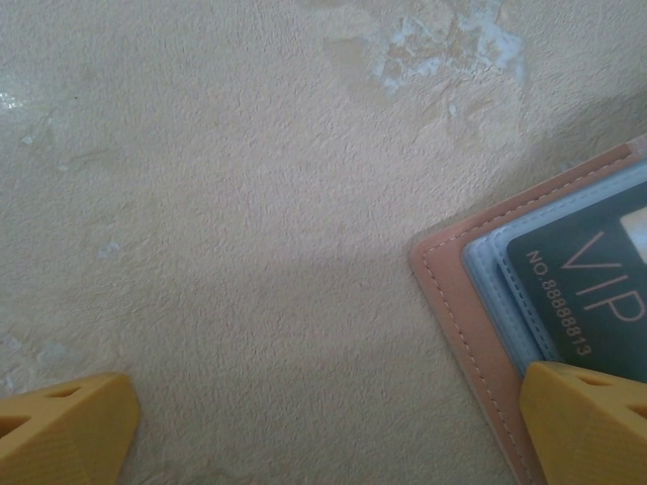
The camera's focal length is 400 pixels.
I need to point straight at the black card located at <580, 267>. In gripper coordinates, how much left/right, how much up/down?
58 mm right, 28 mm up

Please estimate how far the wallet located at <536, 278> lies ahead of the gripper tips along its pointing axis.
9 mm

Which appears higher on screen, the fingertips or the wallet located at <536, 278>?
the wallet located at <536, 278>

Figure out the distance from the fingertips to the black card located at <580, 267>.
65 mm

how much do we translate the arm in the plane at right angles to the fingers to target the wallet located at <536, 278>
50 mm right, 24 mm up

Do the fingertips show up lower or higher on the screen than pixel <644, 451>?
higher

